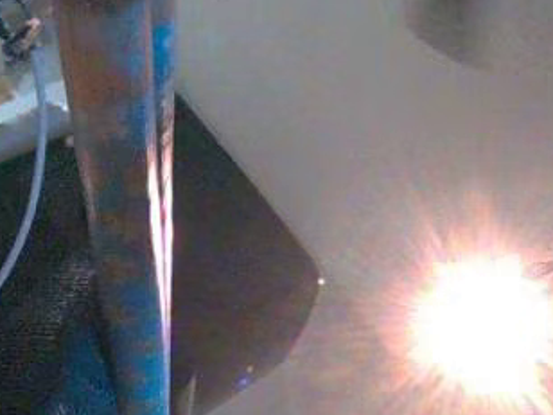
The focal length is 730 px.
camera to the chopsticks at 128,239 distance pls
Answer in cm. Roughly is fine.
7 centimetres
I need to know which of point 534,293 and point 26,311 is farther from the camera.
point 534,293
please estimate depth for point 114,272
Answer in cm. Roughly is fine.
7 centimetres
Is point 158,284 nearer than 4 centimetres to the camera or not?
no
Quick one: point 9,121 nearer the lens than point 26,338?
no
